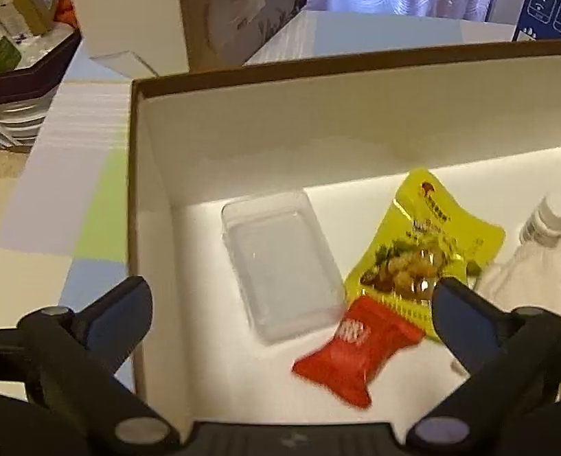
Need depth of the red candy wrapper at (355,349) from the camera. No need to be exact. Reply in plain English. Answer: The camera is separated from the red candy wrapper at (355,349) by 11 inches.
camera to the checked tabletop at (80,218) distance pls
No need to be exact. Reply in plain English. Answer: Along the camera's viewing axis, the checked tabletop at (80,218) is 14 inches out.
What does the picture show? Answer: A gripper reaches over an open white box holding a clear plastic container, a yellow food packet, a small red packet and a white bottle.
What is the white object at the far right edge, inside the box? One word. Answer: Bottle
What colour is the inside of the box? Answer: The inside of the box is white.
